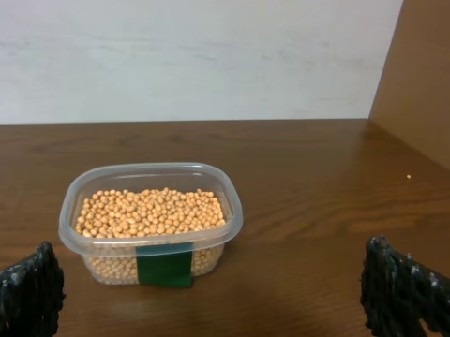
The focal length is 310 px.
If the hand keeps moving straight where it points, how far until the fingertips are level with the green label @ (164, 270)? Moving straight along its axis, the tool tip reaches the level of the green label @ (164, 270) after 13 centimeters.
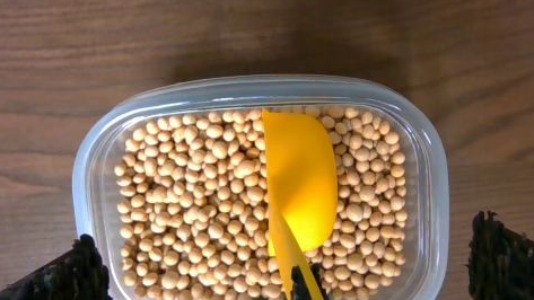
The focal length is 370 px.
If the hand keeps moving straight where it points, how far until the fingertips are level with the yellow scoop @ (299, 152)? Moving straight along its axis, the tool tip reaches the level of the yellow scoop @ (299, 152) after 6 centimeters.
